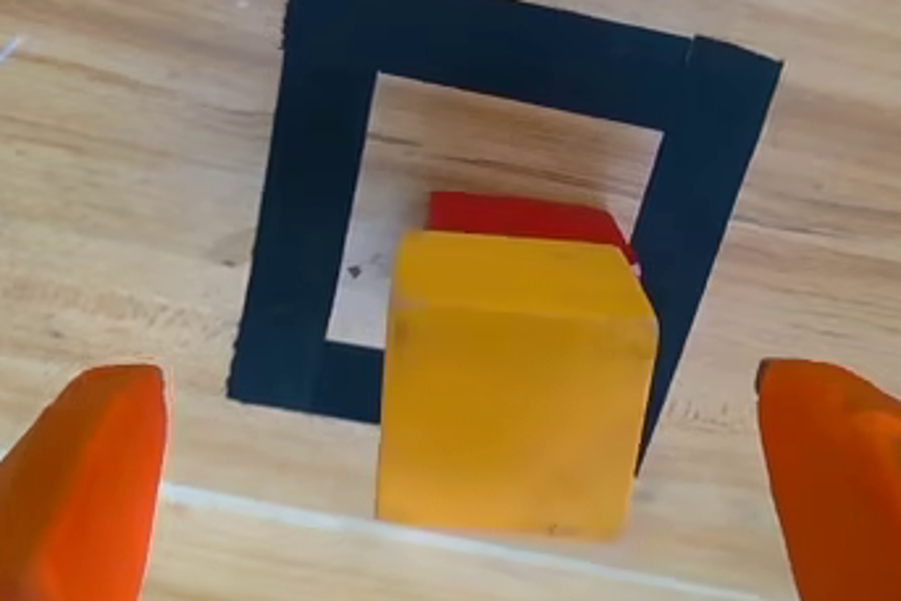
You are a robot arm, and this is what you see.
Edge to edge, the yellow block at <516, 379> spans 4 centimeters.
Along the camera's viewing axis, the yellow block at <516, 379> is 16 centimeters out.
